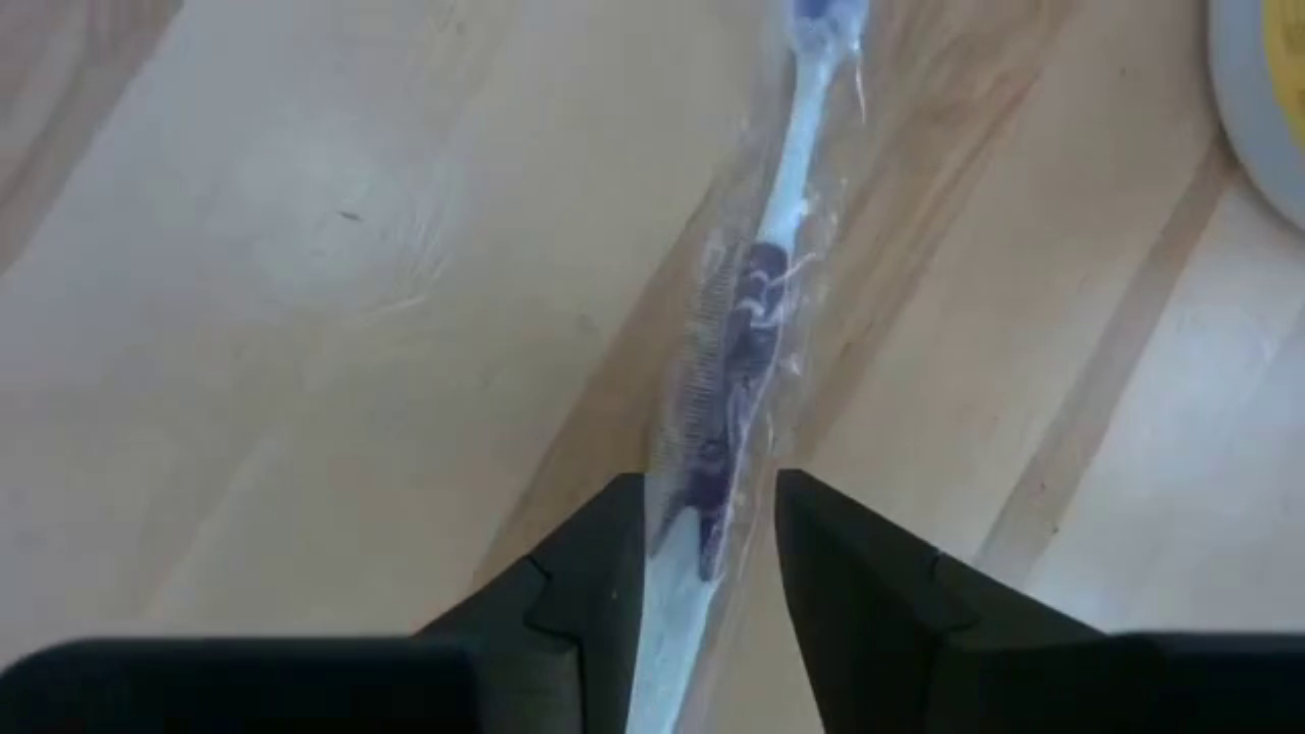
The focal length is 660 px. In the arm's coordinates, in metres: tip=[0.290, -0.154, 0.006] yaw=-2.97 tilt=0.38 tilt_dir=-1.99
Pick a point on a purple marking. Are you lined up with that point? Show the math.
Purple marking: pixel (702, 480)
Going straight down, the gripper lands at: (695, 473)
Gap right in the picture ~ 0.001 m
Gap up in the picture ~ -0.001 m
Picture right, in the arm's axes = (cos(yaw), sin(yaw)) = (cos(-2.97), sin(-2.97)) = (-0.985, -0.171)
Picture up, in the arm's axes = (-sin(yaw), cos(yaw)) = (0.171, -0.985)
Move = gap right * picture right + gap up * picture up = 0.001 * (-0.985, -0.171) + (-0.001) * (0.171, -0.985) = (-0.001, 0.001) m
Target = tip + move = (0.290, -0.154) + (-0.001, 0.001) = (0.289, -0.153) m
Distance to move = sqrt((-0.001)**2 + 0.001**2) = 0.001 m
Lined up (within 0.02 m)? 0.001 < 0.02, so yes
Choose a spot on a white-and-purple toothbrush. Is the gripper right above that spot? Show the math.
White-and-purple toothbrush: pixel (739, 306)
Going straight down, the gripper lands at: (695, 473)
Gap right in the picture ~ 0.007 m
Gap up in the picture ~ 0.031 m
Picture right, in the arm's axes = (cos(yaw), sin(yaw)) = (cos(-2.97), sin(-2.97)) = (-0.985, -0.171)
Picture up, in the arm's axes = (-sin(yaw), cos(yaw)) = (0.171, -0.985)
Move = gap right * picture right + gap up * picture up = 0.007 * (-0.985, -0.171) + 0.031 * (0.171, -0.985) = (-0.002, -0.032) m
Target = tip + move = (0.290, -0.154) + (-0.002, -0.032) = (0.288, -0.186) m
Distance to move = sqrt((-0.002)**2 + (-0.032)**2) = 0.032 m
Lined up (within 0.02 m)? 0.032 >= 0.02, so no
